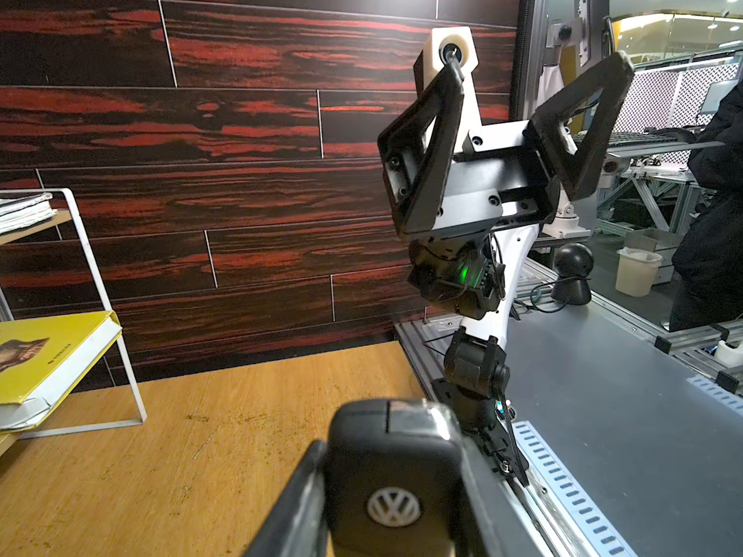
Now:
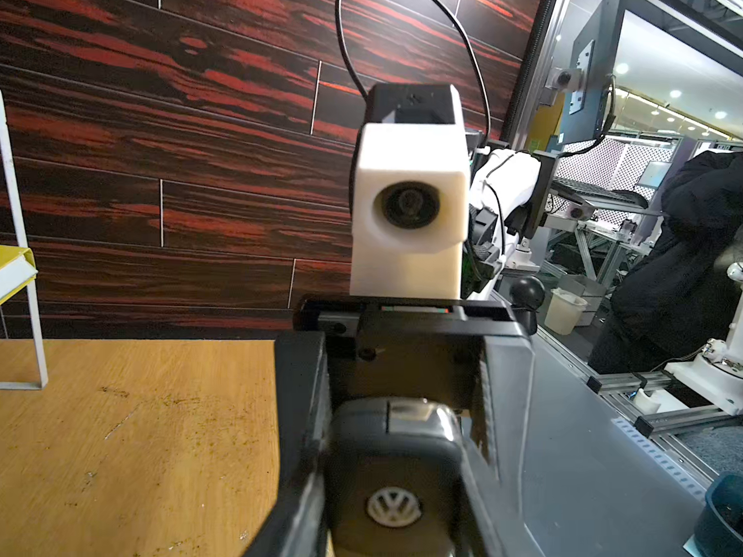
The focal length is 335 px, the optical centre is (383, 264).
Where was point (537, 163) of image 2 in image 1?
moved
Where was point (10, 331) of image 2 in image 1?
[117, 379]
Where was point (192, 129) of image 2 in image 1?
[221, 180]
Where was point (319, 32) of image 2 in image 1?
[311, 64]
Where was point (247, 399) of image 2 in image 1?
[306, 409]
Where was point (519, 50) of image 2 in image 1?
[511, 19]
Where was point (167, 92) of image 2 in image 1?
[196, 155]
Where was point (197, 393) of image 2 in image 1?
[264, 410]
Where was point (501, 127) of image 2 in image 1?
[508, 100]
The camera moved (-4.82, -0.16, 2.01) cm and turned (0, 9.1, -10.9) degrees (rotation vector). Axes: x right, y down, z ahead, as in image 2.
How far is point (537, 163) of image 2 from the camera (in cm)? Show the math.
In image 1: it moved, so can't triangulate
Depth by eye ~ 41.9 cm
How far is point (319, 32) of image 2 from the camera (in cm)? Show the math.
In image 1: (311, 64)
Lens distortion: small, but non-square pixels can throw off triangulation
Depth by eye ~ 53.2 cm
